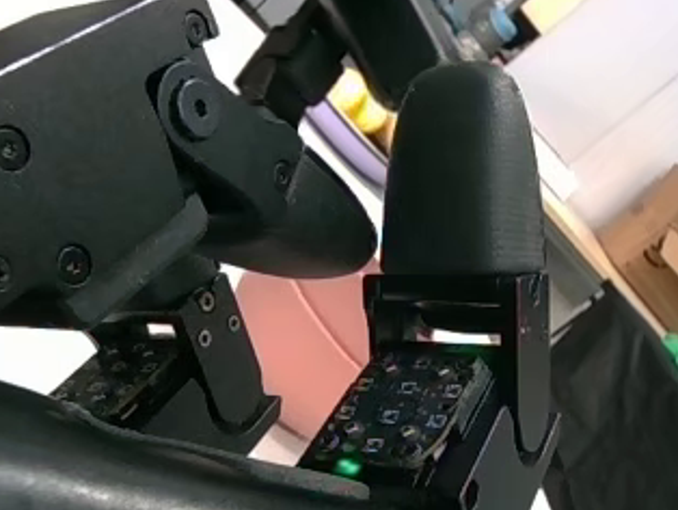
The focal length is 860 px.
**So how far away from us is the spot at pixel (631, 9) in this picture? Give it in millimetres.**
2154

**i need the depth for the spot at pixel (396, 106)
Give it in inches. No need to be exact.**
15

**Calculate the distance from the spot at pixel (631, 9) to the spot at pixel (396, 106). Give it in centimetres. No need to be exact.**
201

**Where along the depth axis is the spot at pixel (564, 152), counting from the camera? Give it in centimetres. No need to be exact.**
230

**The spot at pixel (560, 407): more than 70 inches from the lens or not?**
No

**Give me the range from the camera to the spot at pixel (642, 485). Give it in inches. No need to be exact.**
39

